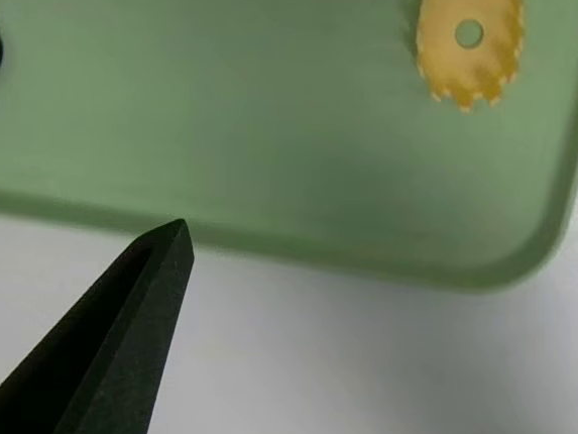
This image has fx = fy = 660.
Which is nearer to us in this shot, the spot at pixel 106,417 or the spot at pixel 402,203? spot at pixel 106,417
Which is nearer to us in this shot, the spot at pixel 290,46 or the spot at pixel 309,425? spot at pixel 290,46
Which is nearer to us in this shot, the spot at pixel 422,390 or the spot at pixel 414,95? spot at pixel 414,95
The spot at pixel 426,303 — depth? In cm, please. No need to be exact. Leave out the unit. 28
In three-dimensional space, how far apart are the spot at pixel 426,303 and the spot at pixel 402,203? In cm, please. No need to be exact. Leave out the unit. 5
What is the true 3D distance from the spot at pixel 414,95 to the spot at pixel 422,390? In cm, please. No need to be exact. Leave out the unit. 13
